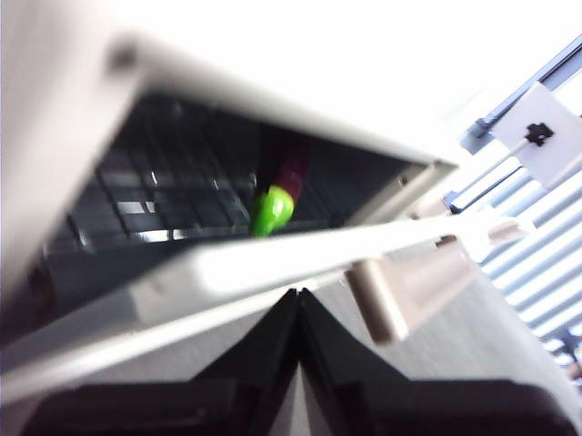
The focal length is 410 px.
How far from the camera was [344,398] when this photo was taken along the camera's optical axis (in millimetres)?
65

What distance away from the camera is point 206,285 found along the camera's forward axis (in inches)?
3.66

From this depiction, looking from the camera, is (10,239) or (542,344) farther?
(542,344)

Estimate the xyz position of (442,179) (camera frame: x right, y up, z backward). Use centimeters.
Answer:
(10.9, 3.0, -31.3)

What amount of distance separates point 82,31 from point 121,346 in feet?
0.619

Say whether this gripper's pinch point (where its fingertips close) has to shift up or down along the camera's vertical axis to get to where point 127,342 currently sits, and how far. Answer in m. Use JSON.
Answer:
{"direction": "down", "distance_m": 0.037}

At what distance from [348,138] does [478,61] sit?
1160 mm

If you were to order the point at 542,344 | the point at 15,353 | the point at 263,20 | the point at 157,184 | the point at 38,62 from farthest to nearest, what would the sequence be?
the point at 542,344 > the point at 157,184 > the point at 15,353 > the point at 263,20 > the point at 38,62

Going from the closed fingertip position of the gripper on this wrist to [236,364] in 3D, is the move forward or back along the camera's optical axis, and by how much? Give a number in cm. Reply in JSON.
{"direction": "back", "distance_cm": 3.8}

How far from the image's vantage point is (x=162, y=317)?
0.100 m

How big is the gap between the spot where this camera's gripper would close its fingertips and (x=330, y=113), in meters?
0.067

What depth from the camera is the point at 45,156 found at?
8.9cm

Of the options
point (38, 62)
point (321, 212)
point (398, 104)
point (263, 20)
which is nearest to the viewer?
point (38, 62)

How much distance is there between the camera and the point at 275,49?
126 mm

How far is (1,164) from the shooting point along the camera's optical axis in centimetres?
8.8

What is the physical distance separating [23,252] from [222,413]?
86 millimetres

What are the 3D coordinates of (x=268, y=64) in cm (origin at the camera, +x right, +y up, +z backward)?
(-0.8, 4.4, -11.7)

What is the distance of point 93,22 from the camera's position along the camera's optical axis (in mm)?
73

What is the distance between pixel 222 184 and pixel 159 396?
0.329 m

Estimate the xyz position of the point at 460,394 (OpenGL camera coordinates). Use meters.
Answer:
(0.021, -0.023, -0.054)

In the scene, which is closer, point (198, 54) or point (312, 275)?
point (198, 54)

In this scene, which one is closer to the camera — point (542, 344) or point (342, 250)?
point (342, 250)

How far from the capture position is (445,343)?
0.589 meters

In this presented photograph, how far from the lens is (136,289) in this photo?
0.330ft

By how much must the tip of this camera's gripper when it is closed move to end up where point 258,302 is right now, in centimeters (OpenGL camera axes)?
(-3.2, -3.6, -20.1)

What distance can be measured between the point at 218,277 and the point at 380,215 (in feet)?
0.855
